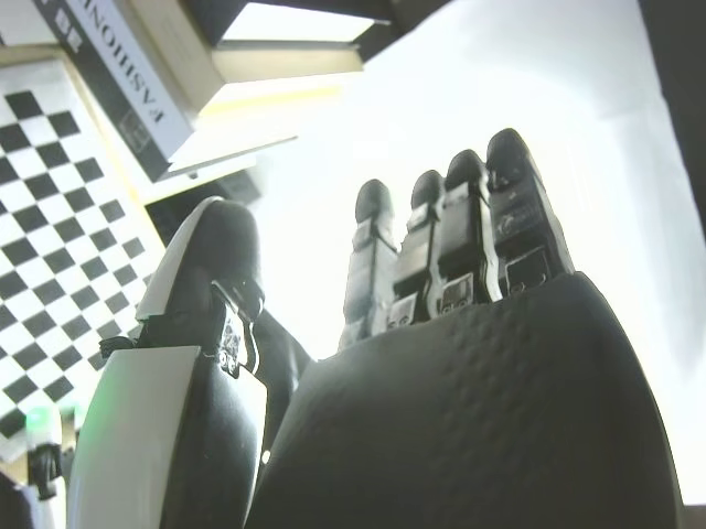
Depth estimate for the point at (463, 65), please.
40.4 cm
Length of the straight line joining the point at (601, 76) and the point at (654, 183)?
12.2 cm
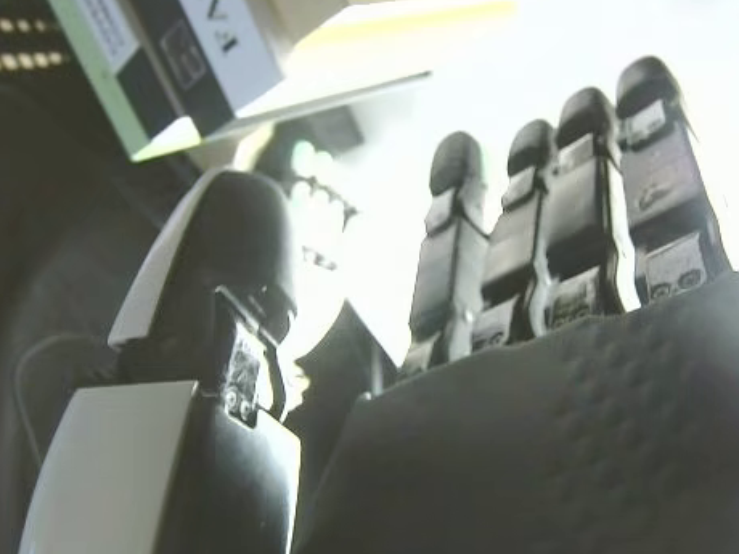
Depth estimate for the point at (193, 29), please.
20.0 cm
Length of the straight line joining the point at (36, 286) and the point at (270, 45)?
74.9 cm
